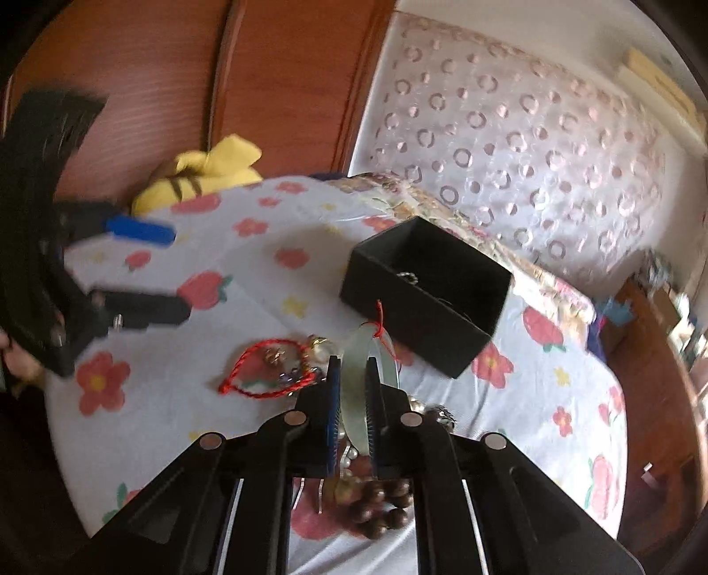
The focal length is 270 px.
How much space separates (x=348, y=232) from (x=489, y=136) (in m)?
1.844

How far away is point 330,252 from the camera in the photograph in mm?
304

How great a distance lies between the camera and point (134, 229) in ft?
0.472

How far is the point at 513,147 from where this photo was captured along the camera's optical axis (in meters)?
1.441

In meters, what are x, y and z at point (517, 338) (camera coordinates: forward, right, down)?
(0.268, 0.188, 0.046)

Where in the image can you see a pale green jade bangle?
[354, 398]

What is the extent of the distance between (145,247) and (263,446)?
28.7 cm

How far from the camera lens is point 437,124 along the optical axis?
1.665 m

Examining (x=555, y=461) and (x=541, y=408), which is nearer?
(x=555, y=461)

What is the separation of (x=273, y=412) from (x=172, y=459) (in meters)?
0.075

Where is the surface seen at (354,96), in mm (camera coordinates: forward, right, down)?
(1030, 7, -956)

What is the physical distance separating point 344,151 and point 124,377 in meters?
1.400

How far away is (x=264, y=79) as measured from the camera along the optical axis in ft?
2.172

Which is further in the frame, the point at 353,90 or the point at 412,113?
the point at 412,113

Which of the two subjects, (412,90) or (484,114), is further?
(412,90)

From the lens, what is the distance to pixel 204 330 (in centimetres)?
18.8

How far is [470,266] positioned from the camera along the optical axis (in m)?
0.275

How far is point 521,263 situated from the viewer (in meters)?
1.110
